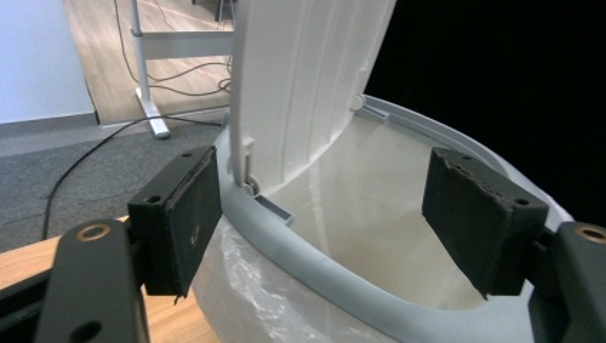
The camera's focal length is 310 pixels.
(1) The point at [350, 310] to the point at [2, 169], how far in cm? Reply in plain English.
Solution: The straight-line distance between the point at [350, 310] and the point at [2, 169] is 164.9 centimetres.
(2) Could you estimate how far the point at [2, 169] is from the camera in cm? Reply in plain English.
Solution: The scene depth at the point at [2, 169] is 123.0 centimetres.
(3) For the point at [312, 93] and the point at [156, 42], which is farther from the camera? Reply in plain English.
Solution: Depth comparison of the point at [312, 93] and the point at [156, 42]: the farther is the point at [156, 42].
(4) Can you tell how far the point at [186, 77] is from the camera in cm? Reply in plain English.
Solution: The scene depth at the point at [186, 77] is 207.0 centimetres.
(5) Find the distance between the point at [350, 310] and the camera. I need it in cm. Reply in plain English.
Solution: From where the picture was taken, the point at [350, 310] is about 12.2 centimetres away.
